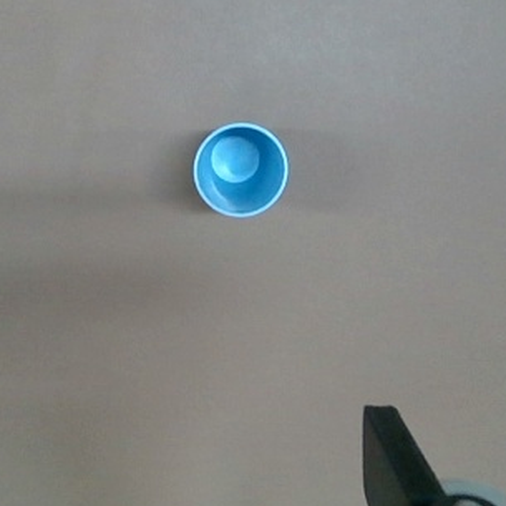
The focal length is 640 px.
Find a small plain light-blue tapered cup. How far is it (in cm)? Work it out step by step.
Location: (243, 170)
Endpoints: (194, 170), (287, 170)
Size in pixels = 287 - 194 = 93 px
Real size ≈ 8.8 cm
Depth = focal length · real size / size in pixels = 640 · 8.8 / 93 = 60.6 cm
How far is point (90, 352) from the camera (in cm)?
66.9
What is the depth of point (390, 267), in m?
0.658
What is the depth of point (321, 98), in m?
0.634
